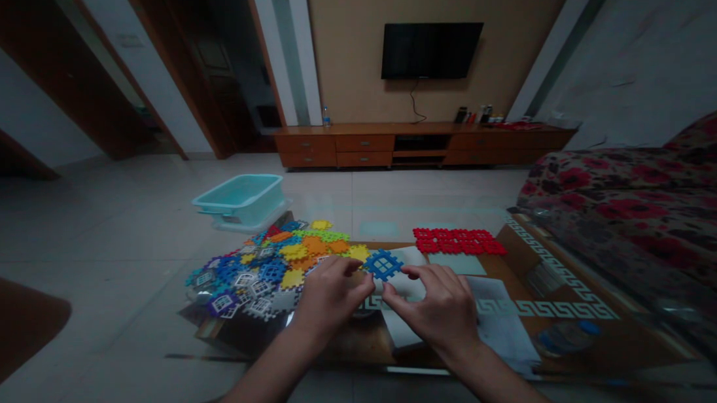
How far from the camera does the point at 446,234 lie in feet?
1.945

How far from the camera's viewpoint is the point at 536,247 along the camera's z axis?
0.561 m

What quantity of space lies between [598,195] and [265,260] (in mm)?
1283

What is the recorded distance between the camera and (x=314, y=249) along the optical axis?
52.7 cm

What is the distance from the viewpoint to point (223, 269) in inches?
19.06

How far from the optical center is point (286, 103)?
71.37 inches

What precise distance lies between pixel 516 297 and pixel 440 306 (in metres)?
0.809

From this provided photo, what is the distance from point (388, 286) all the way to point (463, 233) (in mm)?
400

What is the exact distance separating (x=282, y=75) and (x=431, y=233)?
6.653ft

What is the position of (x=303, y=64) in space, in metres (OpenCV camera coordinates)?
(-0.448, -1.457, 1.598)

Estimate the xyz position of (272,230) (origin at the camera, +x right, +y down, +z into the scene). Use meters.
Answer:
(-0.265, 0.120, 0.624)

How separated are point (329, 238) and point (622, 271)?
1160 mm

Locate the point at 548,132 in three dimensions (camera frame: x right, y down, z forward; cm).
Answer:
(165.5, -79.6, 177.0)

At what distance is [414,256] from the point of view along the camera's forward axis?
693mm

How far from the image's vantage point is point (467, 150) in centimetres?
183.5

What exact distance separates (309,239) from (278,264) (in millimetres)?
116

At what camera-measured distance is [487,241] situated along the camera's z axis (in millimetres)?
567

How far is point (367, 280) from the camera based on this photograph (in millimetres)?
304
